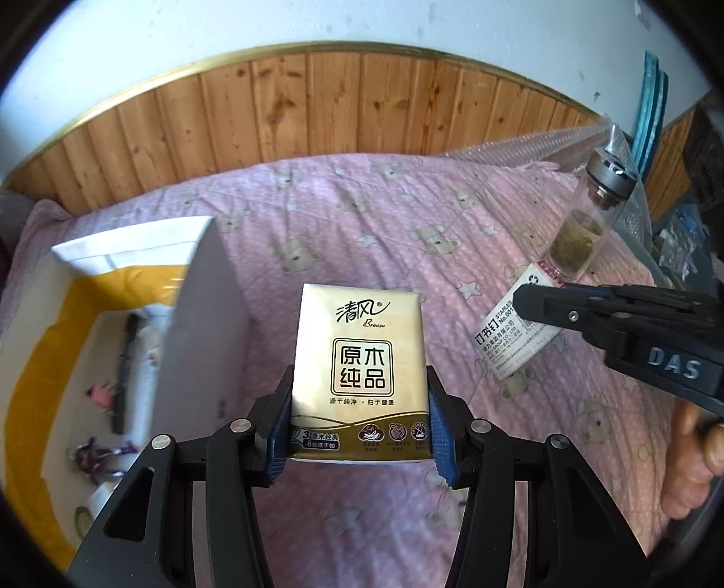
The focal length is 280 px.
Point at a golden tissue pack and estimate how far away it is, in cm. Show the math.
Location: (360, 380)
Endpoints: (294, 371), (426, 376)
Apparent span = √((426 - 294)² + (376 - 371)²) = 132 px
Actual span ≈ 5.0 cm
Distance from the camera = focal length × actual span / apparent span = 280 × 5.0 / 132 = 10.6 cm
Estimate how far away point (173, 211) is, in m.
0.37
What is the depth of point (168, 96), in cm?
30.1
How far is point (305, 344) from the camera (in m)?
0.11
